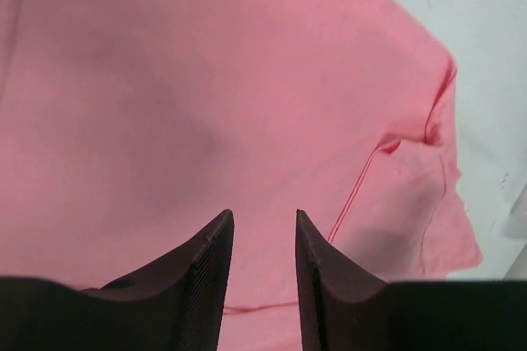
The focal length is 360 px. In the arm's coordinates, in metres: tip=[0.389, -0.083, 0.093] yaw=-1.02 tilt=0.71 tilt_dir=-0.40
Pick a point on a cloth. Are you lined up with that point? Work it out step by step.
Cloth: at (168, 90)
Where the gripper would land if lowered vertically: (186, 149)
Offset right in the image: about -0.006 m
Offset up in the image: about 0.036 m
Image right, in the arm's axes = (cos(yaw), sin(yaw)) = (cos(-1.02), sin(-1.02)) = (0.523, -0.852)
Image up, in the arm's axes = (-sin(yaw), cos(yaw)) = (0.852, 0.523)
Move = offset right * image right + offset up * image up = -0.006 * (0.523, -0.852) + 0.036 * (0.852, 0.523) = (0.028, 0.024) m
Target = tip + move = (0.389, -0.083) + (0.028, 0.024) = (0.417, -0.059) m
Length of the move = sqrt(0.028^2 + 0.024^2) = 0.037 m
Lined up (within 0.02 m)? 0.037 >= 0.02, so no
